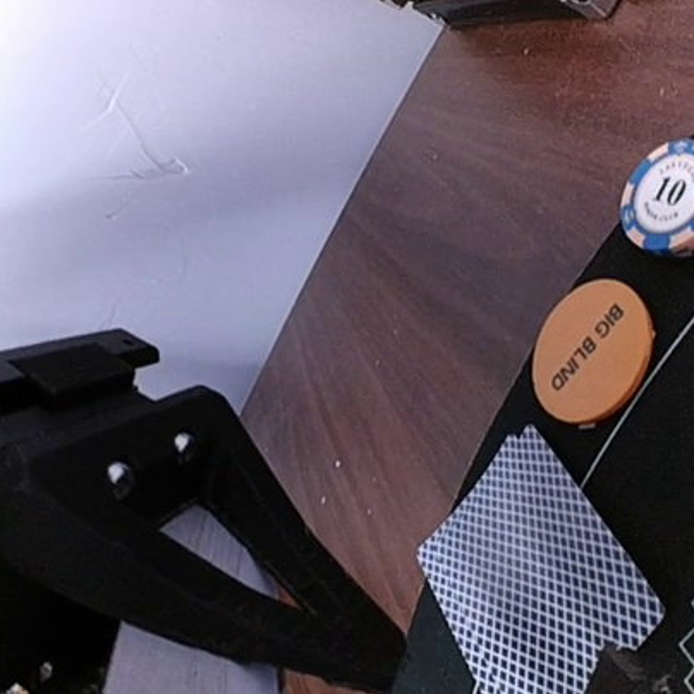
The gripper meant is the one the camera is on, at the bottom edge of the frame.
Give the depth of the orange disc relative to the camera. I need it in centimeters. Answer: 17.5 cm
The gripper should point straight at the orange disc. How far must it move in each in-plane direction in centimeters? Answer: right: 7.2 cm, up: 2.6 cm
